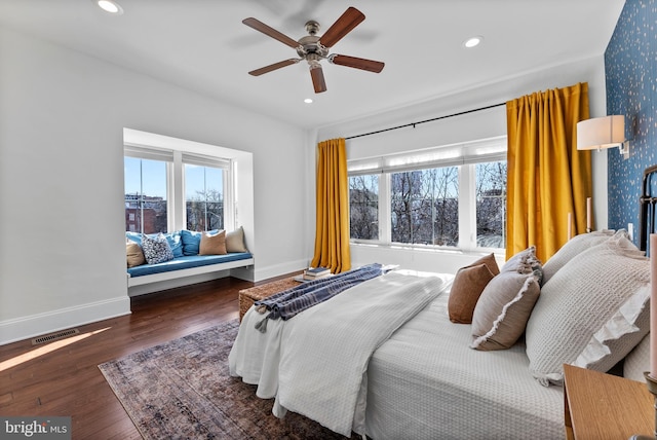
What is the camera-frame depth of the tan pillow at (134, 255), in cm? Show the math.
Opposite edges: (129, 240), (129, 268)
Actual size across the line of sight ≈ 34.1 cm
Size in the image = 268 - 240 = 28 px
Focal length ≈ 280 px
Depth = focal length · actual size / size in the image = 280 · 34.1 / 28 = 341.0 cm
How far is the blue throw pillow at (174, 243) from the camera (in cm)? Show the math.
Opposite edges: (171, 232), (181, 256)
Actual size across the line of sight ≈ 36.7 cm
Size in the image = √((181 - 171)² + (256 - 232)²) = 26 px
Depth = focal length · actual size / size in the image = 280 · 36.7 / 26 = 395.2 cm
